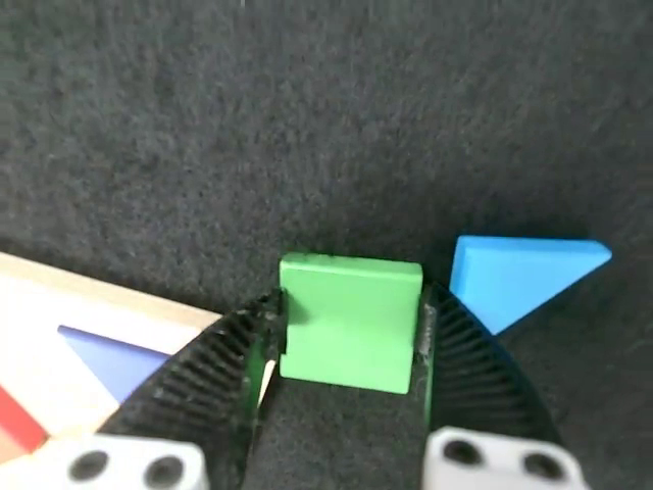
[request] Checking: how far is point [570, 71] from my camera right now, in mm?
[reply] 100 mm
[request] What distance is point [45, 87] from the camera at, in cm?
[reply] 10.4 cm
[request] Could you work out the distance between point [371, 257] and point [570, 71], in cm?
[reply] 6.1 cm
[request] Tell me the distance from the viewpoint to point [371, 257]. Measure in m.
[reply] 0.119 m
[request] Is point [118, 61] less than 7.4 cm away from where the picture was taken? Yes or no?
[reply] no
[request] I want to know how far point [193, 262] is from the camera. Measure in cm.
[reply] 12.1 cm
